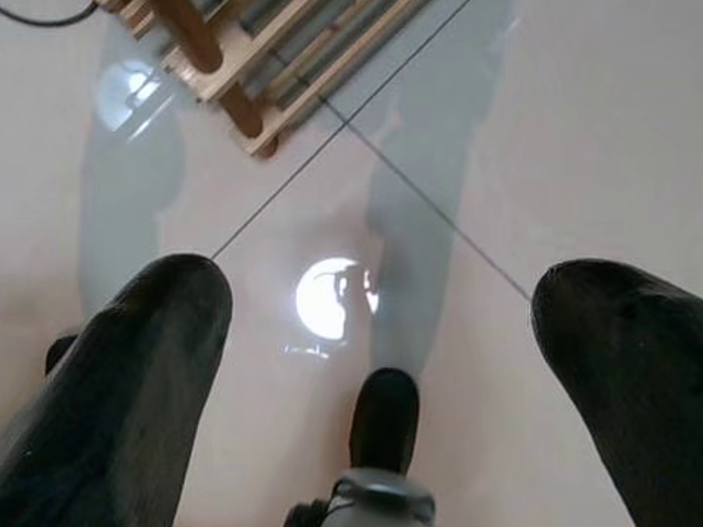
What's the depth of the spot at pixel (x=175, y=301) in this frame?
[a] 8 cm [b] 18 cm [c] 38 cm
a
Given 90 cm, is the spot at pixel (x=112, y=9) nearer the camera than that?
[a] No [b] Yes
b
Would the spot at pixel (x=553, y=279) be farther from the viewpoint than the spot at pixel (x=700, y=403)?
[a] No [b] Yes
b
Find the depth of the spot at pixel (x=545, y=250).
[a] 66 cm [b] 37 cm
a
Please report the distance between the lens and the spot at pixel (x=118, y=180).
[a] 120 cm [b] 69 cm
b
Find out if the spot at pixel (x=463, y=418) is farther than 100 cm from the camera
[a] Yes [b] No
b
